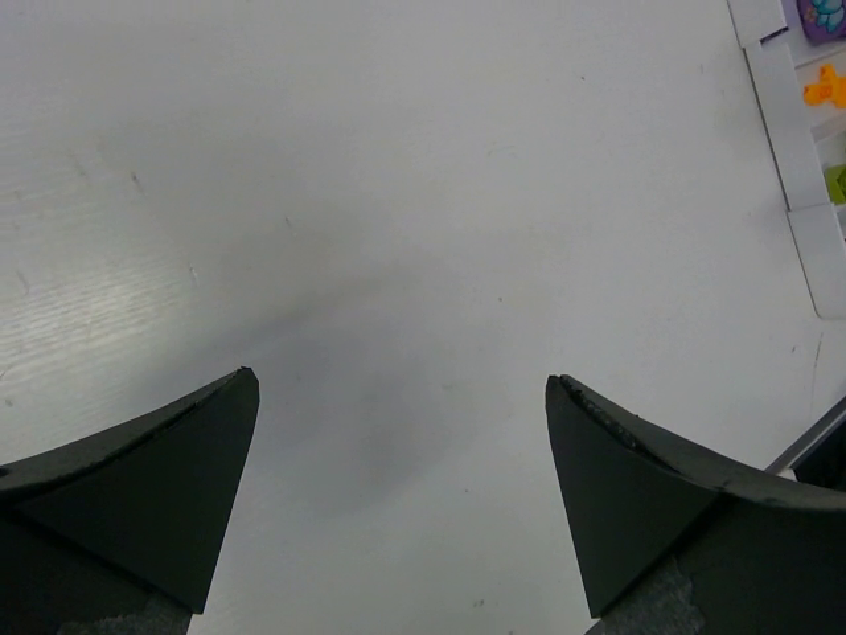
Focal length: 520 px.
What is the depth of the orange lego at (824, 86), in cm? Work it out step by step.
True span ≈ 4.2 cm
Edge pixels: (824, 64), (824, 101)
Span in the image = 101 − 64 = 37 px
Distance = focal length × true span / span in the image = 520 × 4.2 / 37 = 59.0 cm
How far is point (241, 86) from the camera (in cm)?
31.3
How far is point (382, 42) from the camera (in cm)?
35.4
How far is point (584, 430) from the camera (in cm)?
11.7
